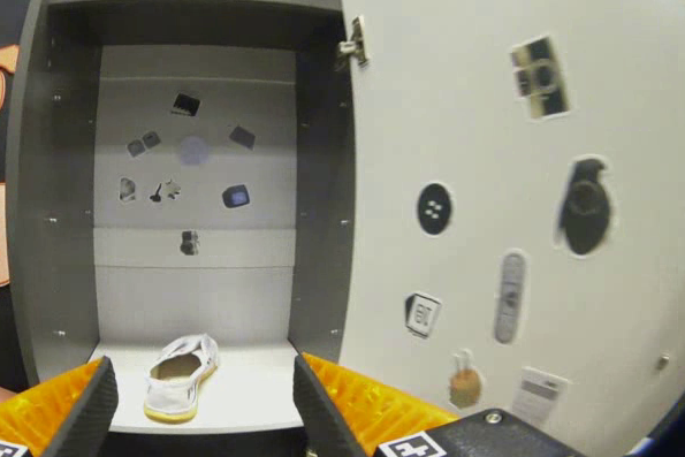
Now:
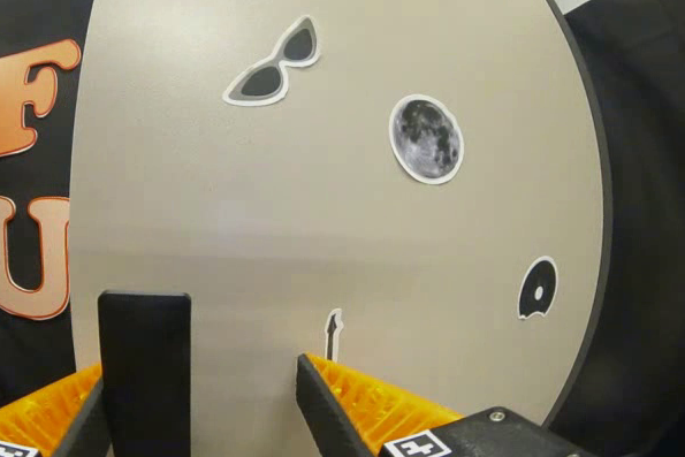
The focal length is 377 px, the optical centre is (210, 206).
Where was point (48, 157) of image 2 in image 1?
out of view
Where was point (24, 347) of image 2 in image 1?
out of view
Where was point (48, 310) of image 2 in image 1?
[3, 278]
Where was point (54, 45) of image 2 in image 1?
[3, 50]
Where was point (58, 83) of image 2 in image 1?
[5, 85]
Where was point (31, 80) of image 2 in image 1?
out of view
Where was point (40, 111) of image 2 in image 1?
out of view
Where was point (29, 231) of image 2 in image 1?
out of view
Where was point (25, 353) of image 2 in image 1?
out of view
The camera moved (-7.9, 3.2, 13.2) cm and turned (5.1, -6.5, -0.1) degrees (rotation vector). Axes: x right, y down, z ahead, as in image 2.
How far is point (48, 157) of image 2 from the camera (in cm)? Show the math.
In image 1: out of view, so can't triangulate
Depth ~ 73.0 cm
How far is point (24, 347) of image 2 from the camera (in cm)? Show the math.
In image 1: out of view, so can't triangulate
Depth ~ 71.8 cm
